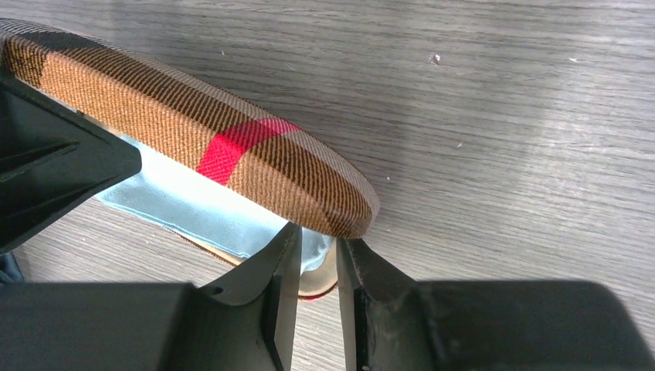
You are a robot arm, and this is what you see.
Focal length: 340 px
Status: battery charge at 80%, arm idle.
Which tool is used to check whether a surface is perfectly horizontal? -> A spirit level
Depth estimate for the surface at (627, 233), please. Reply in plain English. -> Estimated at 12.6 cm.
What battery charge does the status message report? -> 80%
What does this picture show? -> A gripper's dark fingers are at the edge of a tan-and-black plaid item with a red stripe, which has light blue material tucked inside it.
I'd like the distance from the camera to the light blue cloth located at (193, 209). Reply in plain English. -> 17.2 cm from the camera.
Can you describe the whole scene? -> A plaid item in tan and black with a red stripe lies on a grey wood-grain surface, with light blue material showing in its opening. Dark gripper fingers reach in from the bottom of the view, and another dark, angular part juts in from the left. A few small specks are scattered on the otherwise bare surface.
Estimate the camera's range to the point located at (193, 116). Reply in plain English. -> It's roughly 9.6 cm from the lens.
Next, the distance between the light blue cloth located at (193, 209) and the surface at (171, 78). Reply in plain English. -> Roughly 8.3 cm in a straight line.
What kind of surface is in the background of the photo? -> It is a grey surface with a wood-grain look.
